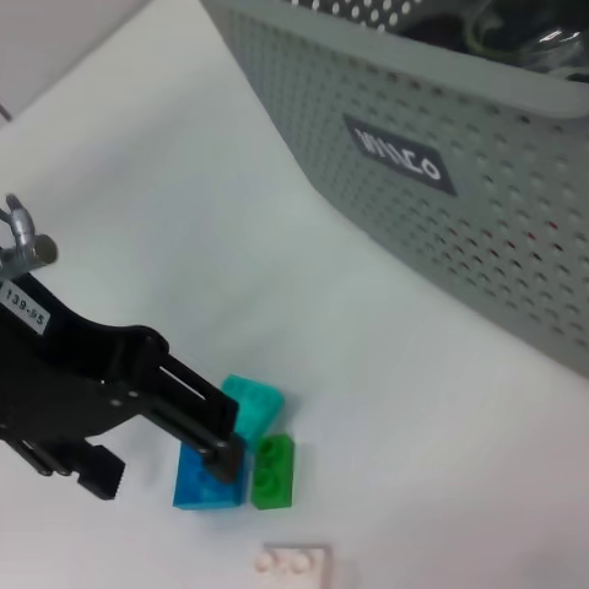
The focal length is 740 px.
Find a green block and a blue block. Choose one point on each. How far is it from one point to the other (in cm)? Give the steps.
Green block: pixel (273, 475), depth ≈ 32.3 cm
Blue block: pixel (199, 491), depth ≈ 33.5 cm
Gap in the image plane ≈ 3.4 cm
Depth gap = 33.5 - 32.3 = 1.2 cm
Total distance = √(gap in the image plane² + depth gap²) = √(3.4² + 1.2²) = 3.6 cm
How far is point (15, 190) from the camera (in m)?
0.634
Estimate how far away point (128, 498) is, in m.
0.368
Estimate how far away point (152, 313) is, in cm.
44.5
